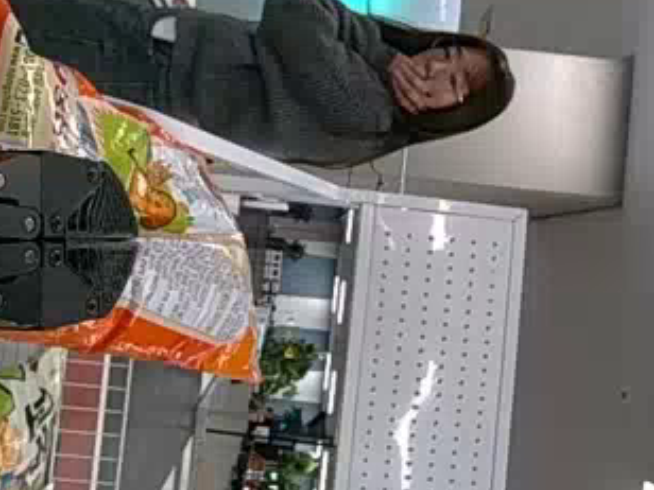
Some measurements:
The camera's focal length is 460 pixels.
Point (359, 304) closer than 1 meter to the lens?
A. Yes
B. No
A. Yes
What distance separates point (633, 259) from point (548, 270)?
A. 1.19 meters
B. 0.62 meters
B. 0.62 meters
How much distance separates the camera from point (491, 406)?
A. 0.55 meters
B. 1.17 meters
A. 0.55 meters
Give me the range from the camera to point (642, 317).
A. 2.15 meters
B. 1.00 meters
A. 2.15 meters
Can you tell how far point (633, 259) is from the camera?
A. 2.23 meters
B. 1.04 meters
A. 2.23 meters
